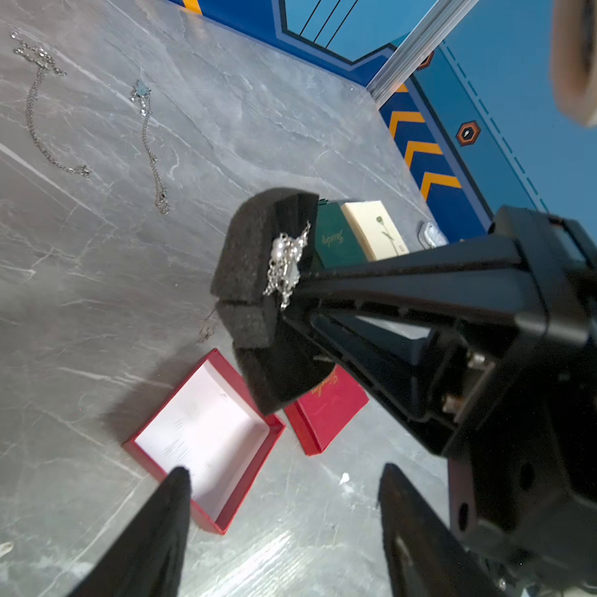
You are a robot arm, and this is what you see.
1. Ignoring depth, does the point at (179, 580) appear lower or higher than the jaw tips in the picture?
Lower.
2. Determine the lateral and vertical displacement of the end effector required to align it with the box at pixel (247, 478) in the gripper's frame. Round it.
Left 0.03 meters, down 0.13 meters.
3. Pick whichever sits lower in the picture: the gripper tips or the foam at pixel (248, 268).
The gripper tips.
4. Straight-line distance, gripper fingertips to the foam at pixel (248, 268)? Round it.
0.06 meters.
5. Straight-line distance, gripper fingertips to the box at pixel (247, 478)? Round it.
0.16 meters.
